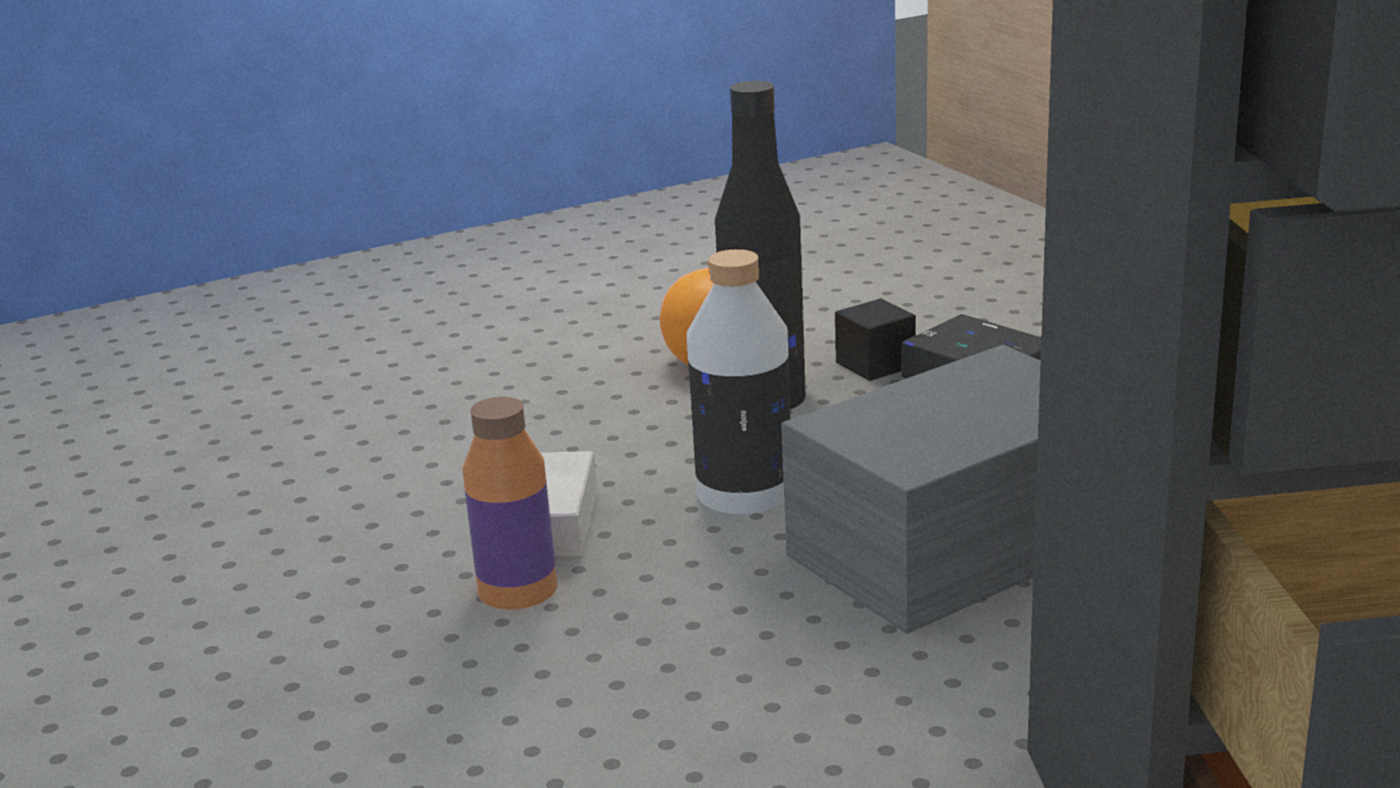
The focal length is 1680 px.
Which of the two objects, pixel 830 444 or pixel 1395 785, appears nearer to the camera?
pixel 1395 785

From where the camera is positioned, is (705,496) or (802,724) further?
(705,496)

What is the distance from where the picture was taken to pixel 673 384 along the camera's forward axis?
1.256 meters

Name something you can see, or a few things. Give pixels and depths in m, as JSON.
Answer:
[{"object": "bottle", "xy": [508, 508], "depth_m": 0.951}]

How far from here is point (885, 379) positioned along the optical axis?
1243 millimetres

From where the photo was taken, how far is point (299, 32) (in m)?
1.473

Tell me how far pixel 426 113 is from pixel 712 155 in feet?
1.011

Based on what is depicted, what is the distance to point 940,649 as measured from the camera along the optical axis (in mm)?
917

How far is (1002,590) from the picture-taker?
3.171ft

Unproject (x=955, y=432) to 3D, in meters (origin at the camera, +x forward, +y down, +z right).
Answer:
(0.955, 0.022, 0.146)

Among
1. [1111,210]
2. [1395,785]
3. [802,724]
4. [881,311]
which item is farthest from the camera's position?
[881,311]

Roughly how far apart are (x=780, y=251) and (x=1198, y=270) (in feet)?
1.984

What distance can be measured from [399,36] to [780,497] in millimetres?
671

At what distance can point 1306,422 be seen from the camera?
1.889 feet

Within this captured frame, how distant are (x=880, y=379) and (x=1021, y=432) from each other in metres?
0.299

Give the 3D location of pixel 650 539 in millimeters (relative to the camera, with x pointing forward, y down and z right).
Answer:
(1045, 91, -31)

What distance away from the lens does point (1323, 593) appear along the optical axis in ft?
2.313

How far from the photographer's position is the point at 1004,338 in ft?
4.027
